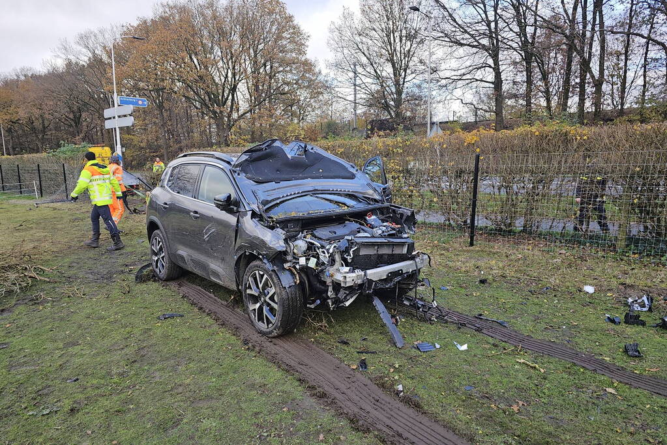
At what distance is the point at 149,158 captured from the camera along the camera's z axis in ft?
121

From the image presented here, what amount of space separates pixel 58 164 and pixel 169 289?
1601 cm

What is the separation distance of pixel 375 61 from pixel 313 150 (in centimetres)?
2799

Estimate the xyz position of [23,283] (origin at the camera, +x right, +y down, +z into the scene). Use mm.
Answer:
(-4536, 888, 6043)

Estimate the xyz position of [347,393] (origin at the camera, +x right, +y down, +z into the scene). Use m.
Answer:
(0.11, 1.37, 3.31)

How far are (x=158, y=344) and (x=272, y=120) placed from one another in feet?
79.3

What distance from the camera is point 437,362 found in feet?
12.4

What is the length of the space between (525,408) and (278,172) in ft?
11.8

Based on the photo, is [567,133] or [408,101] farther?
[408,101]

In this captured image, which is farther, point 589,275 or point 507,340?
point 589,275

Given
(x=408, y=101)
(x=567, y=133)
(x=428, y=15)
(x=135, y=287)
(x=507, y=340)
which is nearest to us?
(x=507, y=340)

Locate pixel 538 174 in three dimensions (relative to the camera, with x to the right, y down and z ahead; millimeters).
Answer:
(3813, -884, 7660)

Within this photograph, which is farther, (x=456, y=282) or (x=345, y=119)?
(x=345, y=119)

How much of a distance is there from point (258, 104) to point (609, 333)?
85.6 feet

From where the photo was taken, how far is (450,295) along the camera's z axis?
562cm

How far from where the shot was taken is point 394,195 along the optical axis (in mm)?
9609

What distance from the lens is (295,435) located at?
111 inches

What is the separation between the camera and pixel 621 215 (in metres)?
6.95

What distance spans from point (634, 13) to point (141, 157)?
36422 millimetres

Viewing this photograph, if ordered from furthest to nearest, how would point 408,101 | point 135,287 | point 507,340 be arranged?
1. point 408,101
2. point 135,287
3. point 507,340

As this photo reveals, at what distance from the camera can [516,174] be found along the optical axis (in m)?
7.91

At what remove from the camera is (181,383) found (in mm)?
3479

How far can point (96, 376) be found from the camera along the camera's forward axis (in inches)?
141
